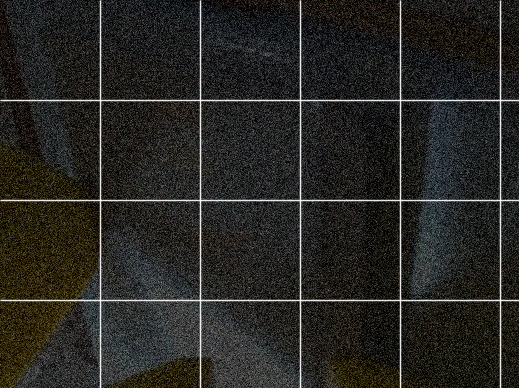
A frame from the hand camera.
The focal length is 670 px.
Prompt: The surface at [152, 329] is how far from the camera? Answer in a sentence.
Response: Measured from the camera, the surface at [152, 329] is 12.0 centimetres away.

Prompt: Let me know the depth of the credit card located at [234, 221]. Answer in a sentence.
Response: From the viewpoint of this photo, the credit card located at [234, 221] is 9.1 centimetres away.

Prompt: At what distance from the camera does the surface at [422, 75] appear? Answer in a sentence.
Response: In camera coordinates, the surface at [422, 75] has a depth of 6.6 centimetres.

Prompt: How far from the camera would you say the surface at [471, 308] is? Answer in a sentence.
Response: The picture puts the surface at [471, 308] at a depth of 7.5 centimetres.

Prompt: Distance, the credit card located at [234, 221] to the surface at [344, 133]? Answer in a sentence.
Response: The vector from the credit card located at [234, 221] to the surface at [344, 133] has a length of 2.4 centimetres.

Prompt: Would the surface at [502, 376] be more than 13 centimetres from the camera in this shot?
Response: No

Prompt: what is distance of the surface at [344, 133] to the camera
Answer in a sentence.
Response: The camera sees the surface at [344, 133] at a depth of 7.3 centimetres.

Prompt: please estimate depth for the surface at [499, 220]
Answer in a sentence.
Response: The distance between the lens and the surface at [499, 220] is 6.7 centimetres.

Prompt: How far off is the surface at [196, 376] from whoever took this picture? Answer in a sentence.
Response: From where the picture was taken, the surface at [196, 376] is about 8.4 centimetres away.

